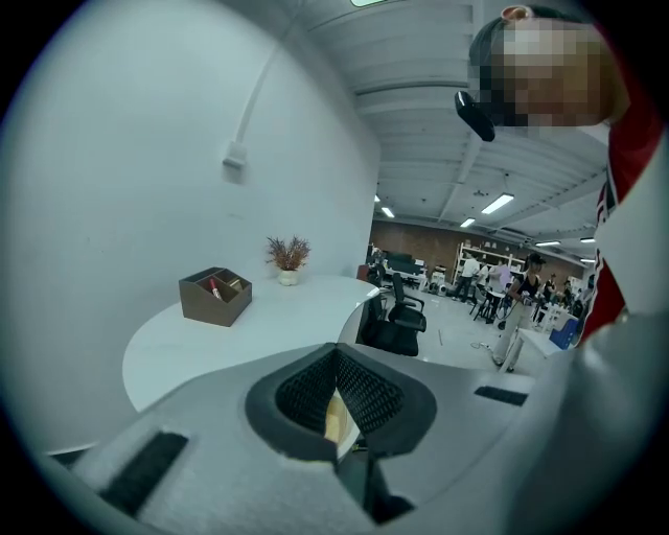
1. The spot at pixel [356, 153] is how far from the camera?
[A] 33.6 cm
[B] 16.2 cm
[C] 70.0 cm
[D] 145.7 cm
[D]
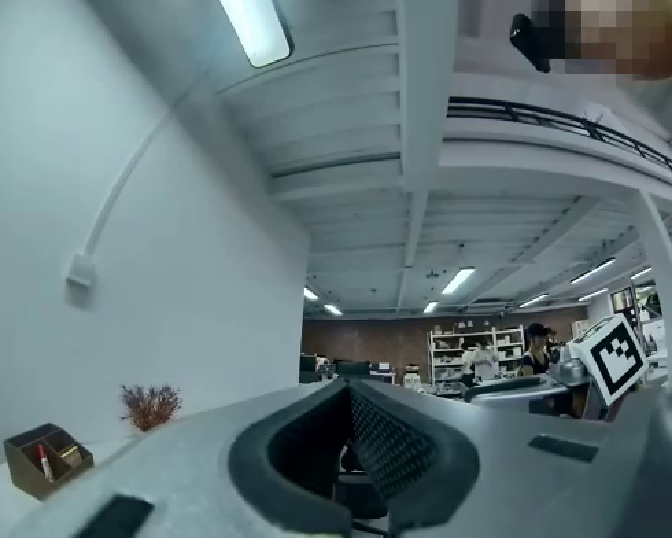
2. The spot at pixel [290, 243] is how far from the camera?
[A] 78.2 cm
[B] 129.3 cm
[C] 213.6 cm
[C]
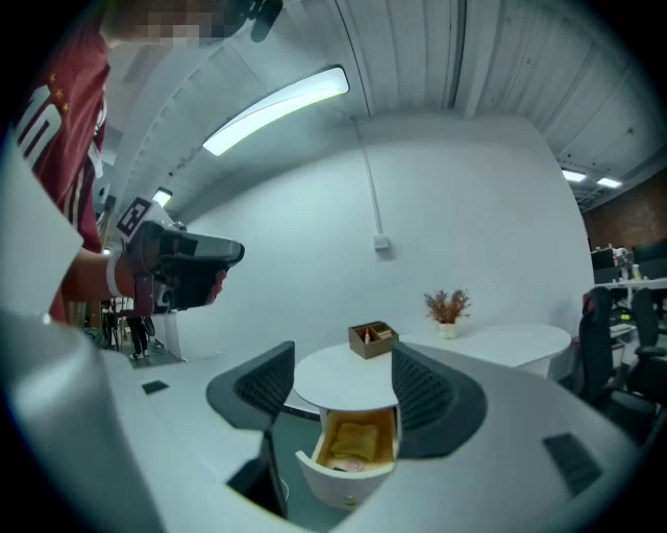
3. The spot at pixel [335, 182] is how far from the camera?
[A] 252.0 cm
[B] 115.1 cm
[B]
